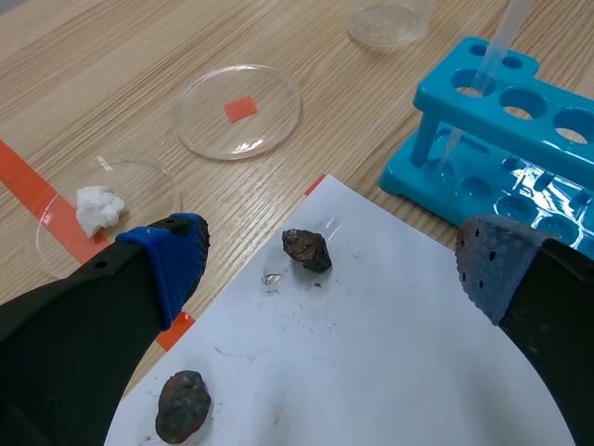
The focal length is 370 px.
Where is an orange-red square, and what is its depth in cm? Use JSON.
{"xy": [239, 109], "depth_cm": 26.4}
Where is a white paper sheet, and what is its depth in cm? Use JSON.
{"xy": [382, 355], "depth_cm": 17.3}
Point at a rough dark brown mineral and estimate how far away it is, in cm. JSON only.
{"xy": [184, 400], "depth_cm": 15.3}
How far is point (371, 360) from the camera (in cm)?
17.3
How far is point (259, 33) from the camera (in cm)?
30.9
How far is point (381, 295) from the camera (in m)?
0.187
